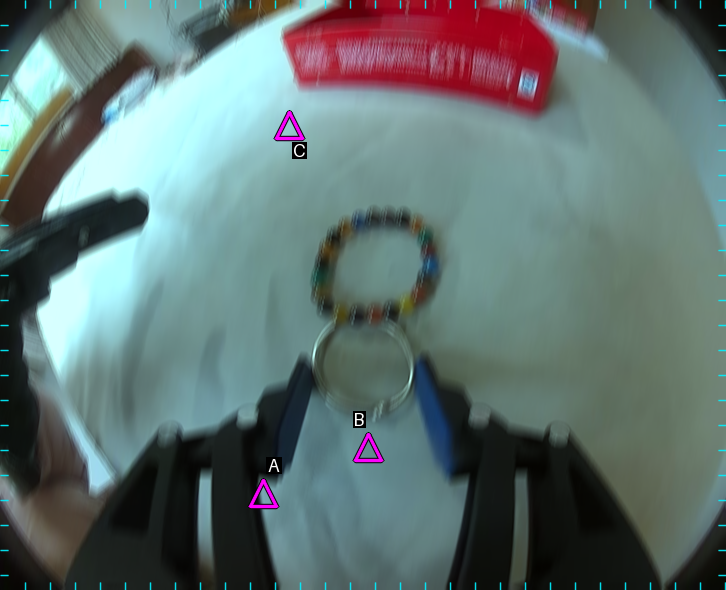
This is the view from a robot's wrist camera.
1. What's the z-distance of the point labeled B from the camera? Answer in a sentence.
It's roughly 11.3 cm from the lens.
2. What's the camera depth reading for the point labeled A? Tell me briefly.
Roughly 10.9 cm.
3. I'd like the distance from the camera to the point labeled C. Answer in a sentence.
The depth is 19.8 cm.
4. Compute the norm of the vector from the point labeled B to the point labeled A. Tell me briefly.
Just about 6.2 cm.
